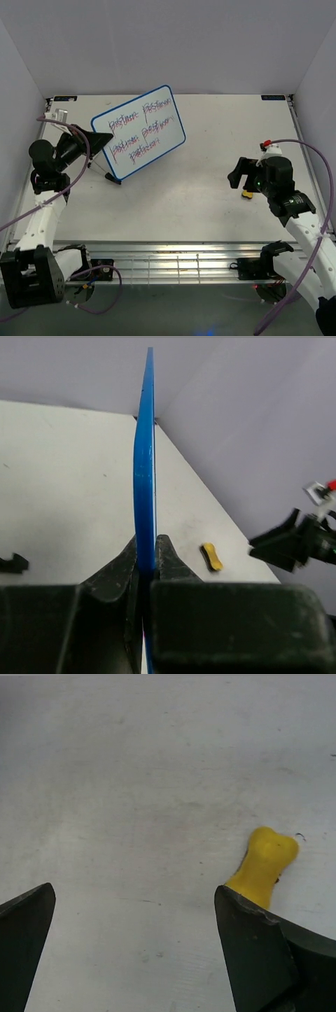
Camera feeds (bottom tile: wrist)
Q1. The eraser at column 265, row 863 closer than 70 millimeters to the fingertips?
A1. no

